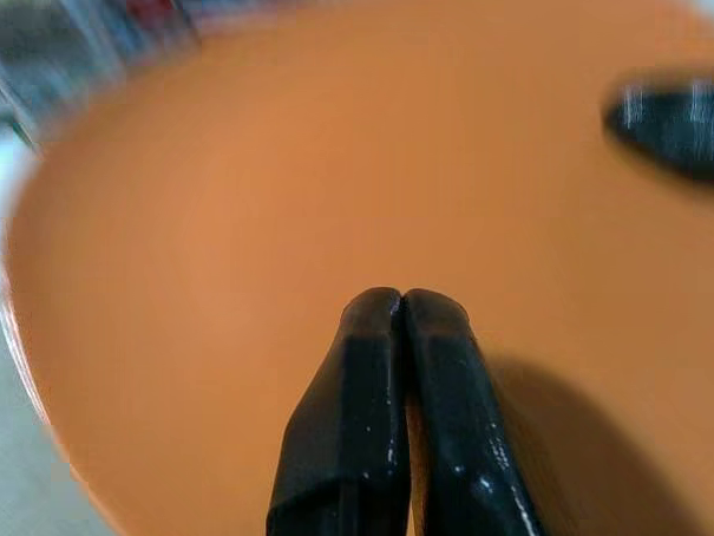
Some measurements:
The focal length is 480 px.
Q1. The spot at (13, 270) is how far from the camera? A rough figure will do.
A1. approximately 123 mm

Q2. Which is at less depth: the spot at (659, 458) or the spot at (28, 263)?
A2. the spot at (659, 458)

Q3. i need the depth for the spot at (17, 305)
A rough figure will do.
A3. approximately 117 mm

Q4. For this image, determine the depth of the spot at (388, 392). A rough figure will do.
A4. approximately 66 mm

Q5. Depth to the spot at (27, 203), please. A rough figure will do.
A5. approximately 137 mm

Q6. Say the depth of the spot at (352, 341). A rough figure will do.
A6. approximately 74 mm

